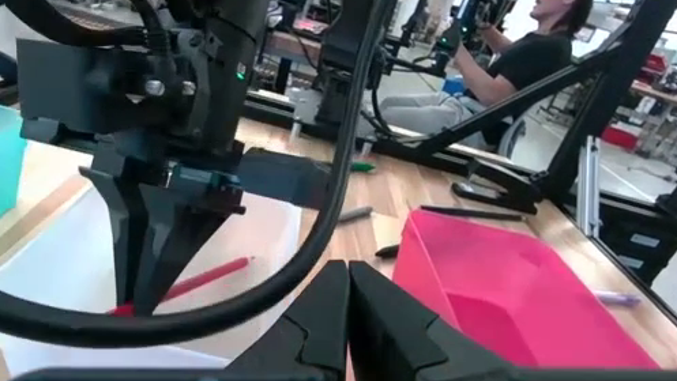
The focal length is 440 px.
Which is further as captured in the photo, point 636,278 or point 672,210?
point 672,210

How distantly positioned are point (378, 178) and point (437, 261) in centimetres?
23.0

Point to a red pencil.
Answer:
(191, 282)

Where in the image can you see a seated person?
(516, 51)

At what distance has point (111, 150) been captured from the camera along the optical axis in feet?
0.63

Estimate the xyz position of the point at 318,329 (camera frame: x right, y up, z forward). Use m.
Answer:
(-0.003, -0.022, 0.068)

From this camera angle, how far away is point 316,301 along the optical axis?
7.9 centimetres

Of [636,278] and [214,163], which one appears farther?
[636,278]

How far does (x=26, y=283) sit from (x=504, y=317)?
0.35 meters

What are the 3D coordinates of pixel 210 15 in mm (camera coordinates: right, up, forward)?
(-58, 80, 200)

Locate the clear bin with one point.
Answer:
[59, 278]

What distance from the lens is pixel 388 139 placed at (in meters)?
0.69

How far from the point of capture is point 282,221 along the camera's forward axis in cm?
34.6

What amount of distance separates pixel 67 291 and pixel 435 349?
252 millimetres

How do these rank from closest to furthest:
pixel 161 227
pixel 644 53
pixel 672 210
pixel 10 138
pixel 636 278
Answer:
pixel 161 227, pixel 10 138, pixel 636 278, pixel 644 53, pixel 672 210

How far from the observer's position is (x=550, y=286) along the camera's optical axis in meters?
0.36

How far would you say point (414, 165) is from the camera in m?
0.70

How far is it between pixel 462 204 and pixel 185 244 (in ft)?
1.52

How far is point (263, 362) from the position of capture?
58mm

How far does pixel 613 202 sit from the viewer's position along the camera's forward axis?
740mm
